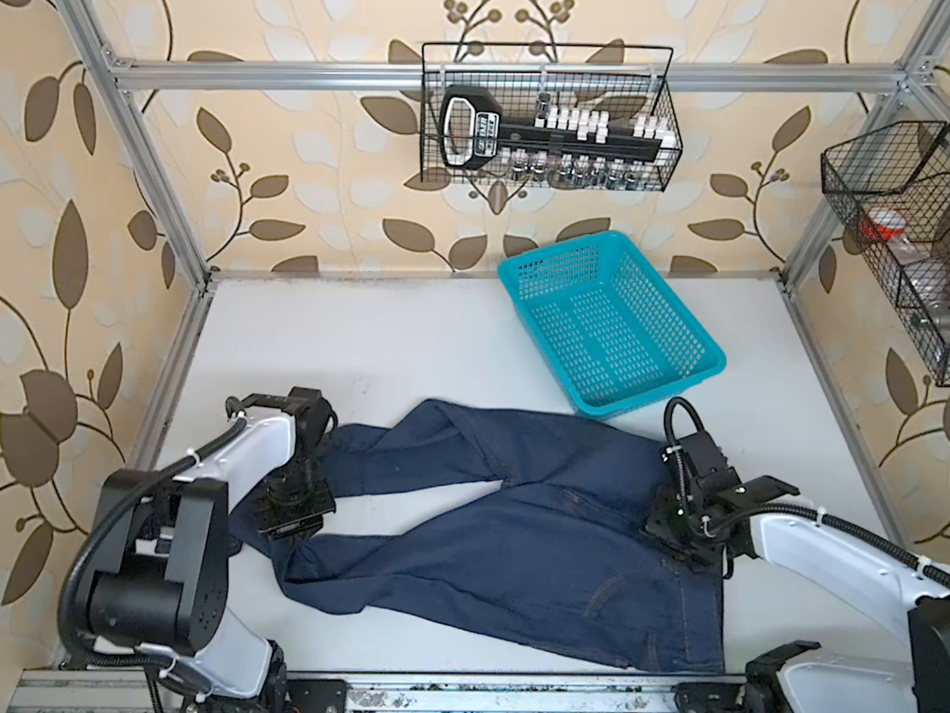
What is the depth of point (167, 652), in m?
0.471
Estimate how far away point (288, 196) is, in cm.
112.6
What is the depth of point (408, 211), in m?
1.143
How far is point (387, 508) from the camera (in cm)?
92.1
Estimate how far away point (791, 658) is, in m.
0.660
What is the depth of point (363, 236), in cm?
120.0
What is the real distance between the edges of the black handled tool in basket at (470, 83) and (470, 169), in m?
0.117
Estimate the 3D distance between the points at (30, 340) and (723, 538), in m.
0.860
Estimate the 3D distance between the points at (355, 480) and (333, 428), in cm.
18.8
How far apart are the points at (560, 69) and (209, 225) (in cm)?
69.9
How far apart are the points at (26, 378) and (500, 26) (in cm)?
79.1
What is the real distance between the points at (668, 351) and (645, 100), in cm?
41.3
